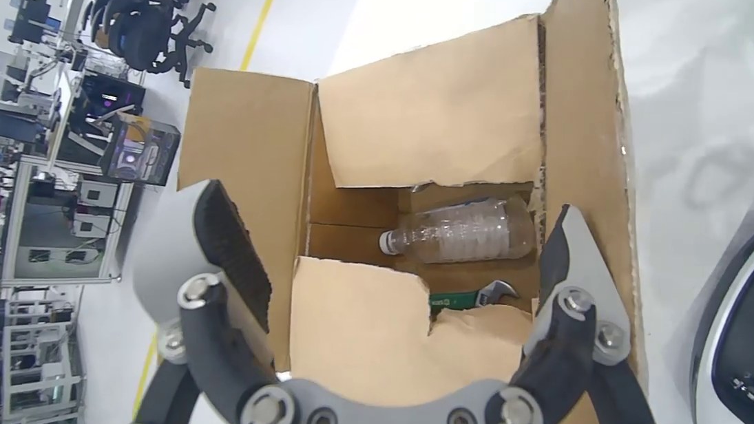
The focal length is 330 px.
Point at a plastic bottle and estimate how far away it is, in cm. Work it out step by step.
Location: (463, 239)
Edge pixels: (454, 205), (458, 263)
Size in the image = √((458 − 454)² + (263 − 205)²) = 58 px
Real size ≈ 6.6 cm
Distance = focal length × real size / size in the image = 330 × 6.6 / 58 = 37.6 cm
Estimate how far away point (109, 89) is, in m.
3.296
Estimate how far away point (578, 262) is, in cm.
9.6
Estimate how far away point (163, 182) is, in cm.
264.2
